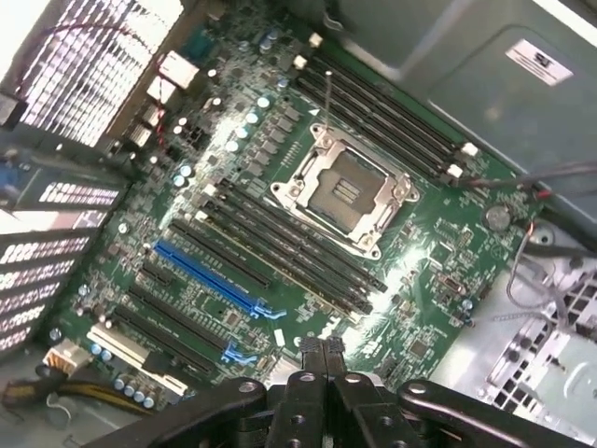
Question: what's the real distance the surface at x=223, y=408 to the surface at x=386, y=371
Answer: 24.2 centimeters

Question: Is the camera closer to the surface at x=96, y=268 than to the surface at x=223, y=408? (yes/no)
Answer: no

Question: Which of the surface at x=212, y=420 and the surface at x=386, y=371 is at the front, depth-wise?
Answer: the surface at x=212, y=420

Question: Calculate the distance from the surface at x=212, y=420 to the surface at x=455, y=361.
Answer: 28.4 centimeters

Question: What depth does the camera see the surface at x=559, y=315 at?
Answer: 29.9 centimeters

Question: Distance of the surface at x=455, y=361 from the lens?
Answer: 31.1 centimeters

Question: If you stretched a string from the surface at x=139, y=162 straight to the surface at x=559, y=315, how long would it be?
Answer: 36.1 centimeters

Question: Depth reading at the surface at x=139, y=162?
Answer: 28.7 centimeters

